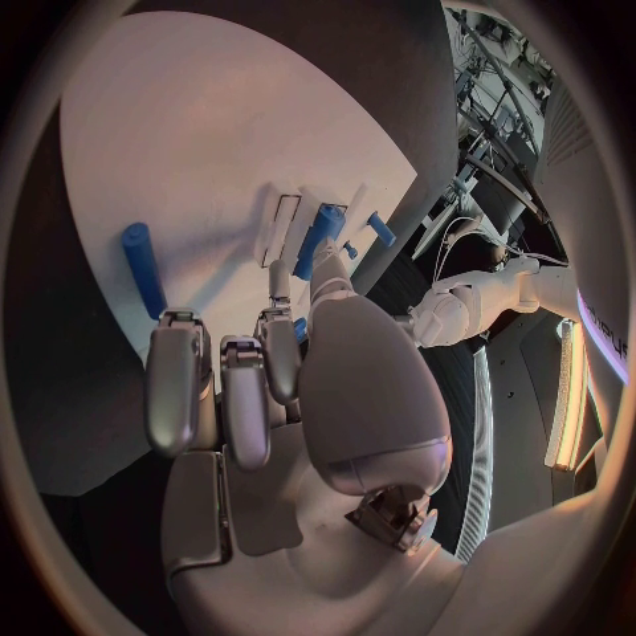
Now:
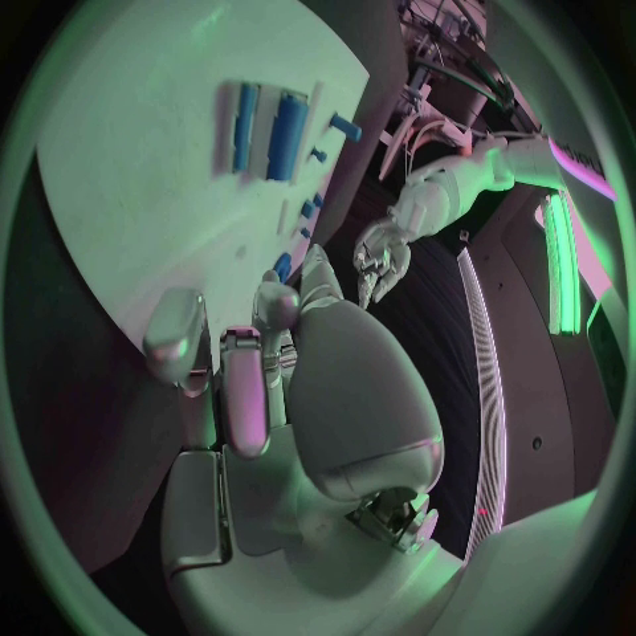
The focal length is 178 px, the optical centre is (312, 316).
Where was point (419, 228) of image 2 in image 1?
[433, 340]
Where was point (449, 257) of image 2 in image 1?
[466, 352]
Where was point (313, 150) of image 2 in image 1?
[346, 244]
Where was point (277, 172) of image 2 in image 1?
[302, 273]
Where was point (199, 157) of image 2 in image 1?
[233, 246]
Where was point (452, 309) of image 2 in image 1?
[458, 406]
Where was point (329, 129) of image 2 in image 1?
[365, 227]
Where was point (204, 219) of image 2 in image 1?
[230, 292]
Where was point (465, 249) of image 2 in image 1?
[483, 348]
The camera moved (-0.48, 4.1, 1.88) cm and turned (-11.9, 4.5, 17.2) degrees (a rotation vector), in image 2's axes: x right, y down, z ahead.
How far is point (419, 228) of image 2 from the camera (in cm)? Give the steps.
Same point in image 1: (433, 340)
Lens distortion: too large to triangulate
Depth ≈ 29.1 cm
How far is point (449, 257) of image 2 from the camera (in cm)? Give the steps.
Same point in image 1: (466, 352)
Lens distortion: too large to triangulate
Depth ≈ 217.2 cm
